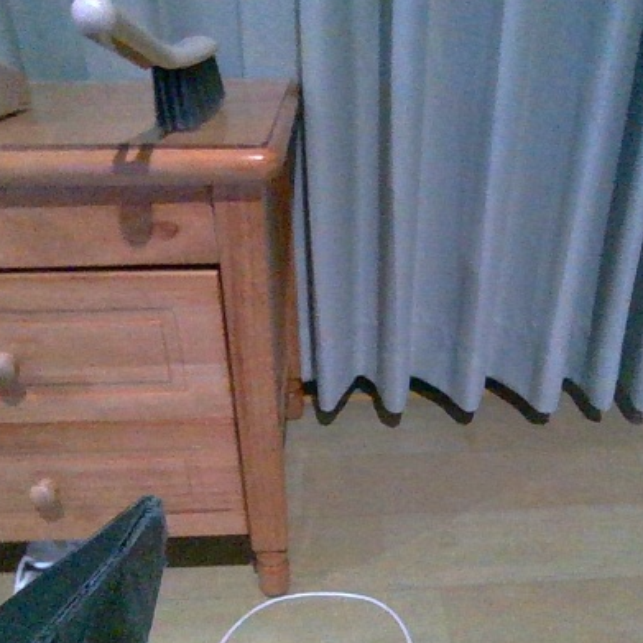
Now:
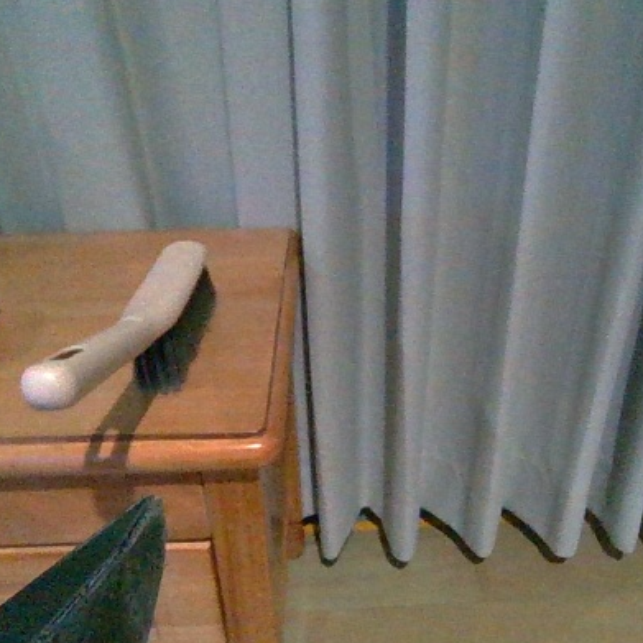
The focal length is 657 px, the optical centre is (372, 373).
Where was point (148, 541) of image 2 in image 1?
on the gripper
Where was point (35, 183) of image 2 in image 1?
hidden
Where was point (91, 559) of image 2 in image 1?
on the gripper
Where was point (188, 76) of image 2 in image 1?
hidden
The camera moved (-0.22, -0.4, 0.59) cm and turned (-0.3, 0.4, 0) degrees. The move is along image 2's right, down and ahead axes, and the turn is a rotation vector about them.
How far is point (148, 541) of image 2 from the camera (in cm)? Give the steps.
In image 1: it moves with the camera, so can't triangulate
Estimated depth ≈ 9.4 cm
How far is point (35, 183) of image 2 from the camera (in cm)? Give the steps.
In image 1: hidden, so can't triangulate
Estimated depth ≈ 73.0 cm
